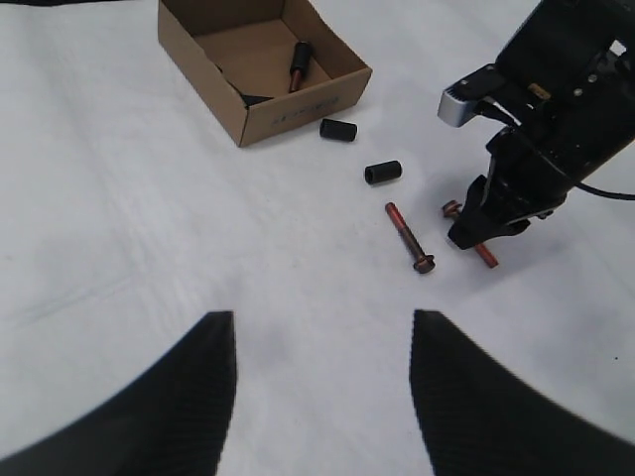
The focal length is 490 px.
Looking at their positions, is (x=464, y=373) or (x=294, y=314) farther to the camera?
(x=294, y=314)

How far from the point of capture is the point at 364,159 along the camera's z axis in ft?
1.589

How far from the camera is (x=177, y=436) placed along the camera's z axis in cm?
7.6

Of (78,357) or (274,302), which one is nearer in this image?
(78,357)

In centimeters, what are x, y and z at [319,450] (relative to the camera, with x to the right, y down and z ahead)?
(0.1, 15.7, 33.1)

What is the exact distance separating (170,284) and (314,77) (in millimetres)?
279

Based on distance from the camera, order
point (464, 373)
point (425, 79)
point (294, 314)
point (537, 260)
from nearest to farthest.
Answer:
point (464, 373) < point (294, 314) < point (537, 260) < point (425, 79)

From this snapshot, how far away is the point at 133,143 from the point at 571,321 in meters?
0.419

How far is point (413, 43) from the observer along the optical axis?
0.608 metres

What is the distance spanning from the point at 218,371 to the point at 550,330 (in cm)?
41.2

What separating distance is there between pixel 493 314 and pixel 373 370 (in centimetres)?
13.0

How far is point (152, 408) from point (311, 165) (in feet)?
1.289

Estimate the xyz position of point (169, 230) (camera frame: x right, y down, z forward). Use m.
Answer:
(-0.116, 0.011, 0.383)

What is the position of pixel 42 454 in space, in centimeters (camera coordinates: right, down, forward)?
(-3.5, 3.0, 6.3)

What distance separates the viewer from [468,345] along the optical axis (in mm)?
97

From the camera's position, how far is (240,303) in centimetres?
36.9

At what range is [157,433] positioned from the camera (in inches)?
2.71

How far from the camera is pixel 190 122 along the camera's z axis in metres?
0.444

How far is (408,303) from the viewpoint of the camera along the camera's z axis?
411 mm

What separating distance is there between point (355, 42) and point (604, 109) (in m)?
0.339

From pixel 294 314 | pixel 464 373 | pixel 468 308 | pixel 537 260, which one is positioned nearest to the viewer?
pixel 464 373

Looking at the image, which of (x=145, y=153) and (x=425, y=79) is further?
(x=425, y=79)

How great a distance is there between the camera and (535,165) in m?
0.339
